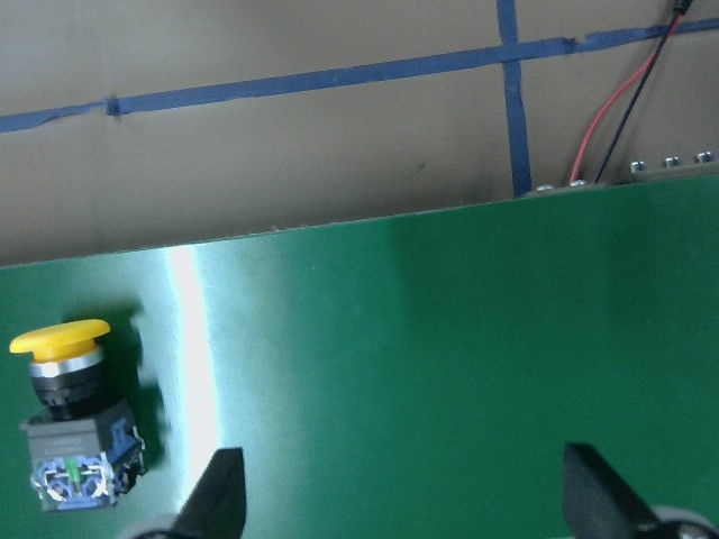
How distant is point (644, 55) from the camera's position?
0.943ft

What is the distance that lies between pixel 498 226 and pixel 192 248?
5.48 inches

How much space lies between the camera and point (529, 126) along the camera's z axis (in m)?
0.294

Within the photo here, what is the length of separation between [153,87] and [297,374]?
20.0cm

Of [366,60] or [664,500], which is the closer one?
[664,500]

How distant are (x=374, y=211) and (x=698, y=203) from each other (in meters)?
0.160

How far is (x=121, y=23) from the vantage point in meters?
0.314

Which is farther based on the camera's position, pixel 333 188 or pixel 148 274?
pixel 333 188

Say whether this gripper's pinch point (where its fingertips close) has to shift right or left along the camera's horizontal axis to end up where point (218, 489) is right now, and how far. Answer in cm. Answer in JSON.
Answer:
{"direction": "left", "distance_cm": 4.5}

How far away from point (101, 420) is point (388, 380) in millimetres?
129

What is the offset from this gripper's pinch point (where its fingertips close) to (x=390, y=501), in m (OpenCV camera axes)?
(0.000, 0.046, 0.075)

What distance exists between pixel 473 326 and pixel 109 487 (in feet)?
0.578

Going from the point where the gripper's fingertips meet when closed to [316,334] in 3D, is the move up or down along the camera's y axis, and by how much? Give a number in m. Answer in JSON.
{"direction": "up", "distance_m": 0.029}

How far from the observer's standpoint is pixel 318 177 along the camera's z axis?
12.03 inches

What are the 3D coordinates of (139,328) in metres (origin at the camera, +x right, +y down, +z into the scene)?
(-0.107, 0.030, 0.246)

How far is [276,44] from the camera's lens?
1.004 ft

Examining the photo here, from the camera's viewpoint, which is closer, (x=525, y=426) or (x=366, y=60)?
(x=525, y=426)

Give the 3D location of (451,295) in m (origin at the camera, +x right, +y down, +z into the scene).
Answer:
(0.038, 0.013, 0.232)

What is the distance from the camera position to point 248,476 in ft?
0.791

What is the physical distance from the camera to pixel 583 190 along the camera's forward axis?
224 millimetres

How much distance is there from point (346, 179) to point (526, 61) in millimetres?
121

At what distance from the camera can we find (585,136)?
289mm

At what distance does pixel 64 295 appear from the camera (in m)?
0.248

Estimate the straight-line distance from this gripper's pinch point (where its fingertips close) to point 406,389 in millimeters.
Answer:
76

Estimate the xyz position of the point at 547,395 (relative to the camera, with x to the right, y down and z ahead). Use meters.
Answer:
(0.080, 0.057, 0.229)
